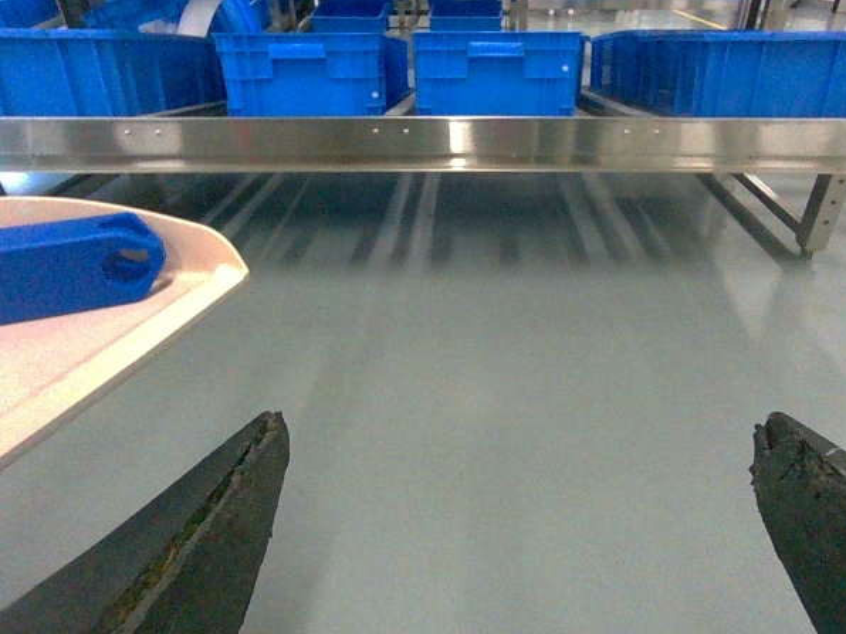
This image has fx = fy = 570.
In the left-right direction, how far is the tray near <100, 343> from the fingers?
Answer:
193 mm to the left.
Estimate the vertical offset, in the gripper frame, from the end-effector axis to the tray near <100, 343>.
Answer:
86 mm down.
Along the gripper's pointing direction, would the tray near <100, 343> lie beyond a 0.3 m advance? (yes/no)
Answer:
No.
